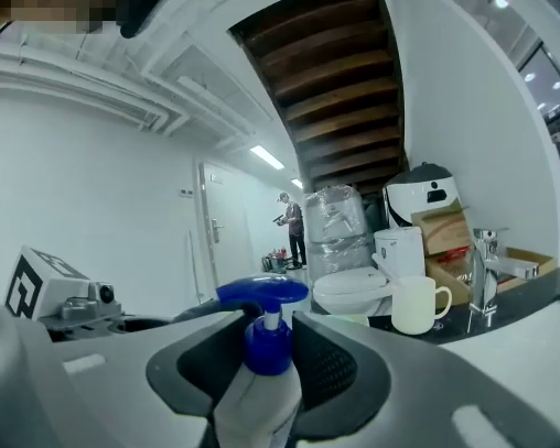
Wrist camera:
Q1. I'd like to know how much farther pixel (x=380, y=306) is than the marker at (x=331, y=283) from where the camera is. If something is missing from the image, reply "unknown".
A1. unknown

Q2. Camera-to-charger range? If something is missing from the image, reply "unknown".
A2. unknown

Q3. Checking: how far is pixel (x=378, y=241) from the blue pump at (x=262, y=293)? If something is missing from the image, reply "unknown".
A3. 113 cm

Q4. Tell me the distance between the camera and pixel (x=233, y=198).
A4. 271 cm

